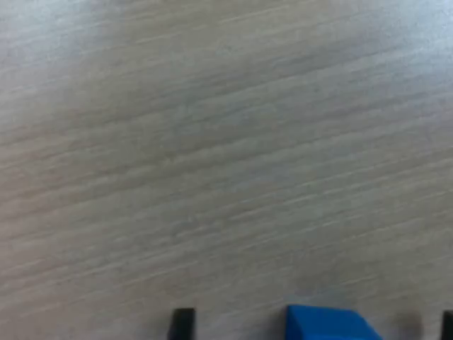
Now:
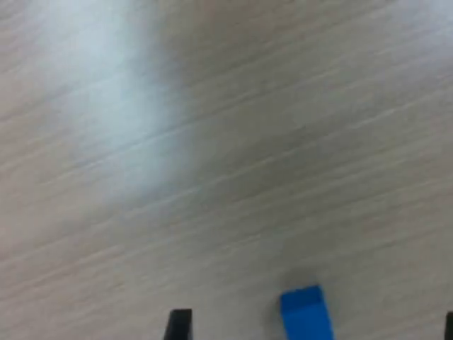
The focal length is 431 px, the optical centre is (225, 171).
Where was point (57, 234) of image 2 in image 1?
[139, 107]
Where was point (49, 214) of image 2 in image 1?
[130, 67]
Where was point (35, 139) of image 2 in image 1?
out of view
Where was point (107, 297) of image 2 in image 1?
[215, 232]
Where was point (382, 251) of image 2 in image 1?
out of view
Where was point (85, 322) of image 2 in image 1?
[167, 276]
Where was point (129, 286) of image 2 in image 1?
[259, 217]
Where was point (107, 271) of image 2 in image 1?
[223, 186]
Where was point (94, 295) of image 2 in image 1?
[191, 228]
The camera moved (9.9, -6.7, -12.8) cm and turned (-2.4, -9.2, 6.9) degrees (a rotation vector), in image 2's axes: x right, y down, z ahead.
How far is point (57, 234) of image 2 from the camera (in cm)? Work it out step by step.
In image 1: (139, 107)
Lens distortion: small
With the camera's turn undone = (139, 107) rotated by (2.4, 9.2, -6.9) degrees = (201, 96)
Shift in x = 201 - 57 = 144 px
Pixels from centre = 201 - 225 = -24 px
Depth = (focal length * move right - pixels from centre * move ahead) / shift = (431 * 9.9 - (-24) * (-12.8)) / 144 = (4266.9 - 307.2) / 144 = 3959.7 / 144 = 27.5 cm
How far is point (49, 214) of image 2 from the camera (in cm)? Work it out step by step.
In image 1: (130, 67)
Lens distortion: small
With the camera's turn undone = (130, 67) rotated by (2.4, 9.2, -6.9) degrees = (187, 58)
Shift in y = 58 - 214 = -156 px
Pixels from centre = 58 - 171 = -113 px
Depth = (focal length * move down - pixels from centre * move ahead) / shift = (431 * (-6.7) - (-113) * (-12.8)) / (-156) = (-2887.7 - 1446.4) / (-156) = -4334.1 / (-156) = 27.8 cm
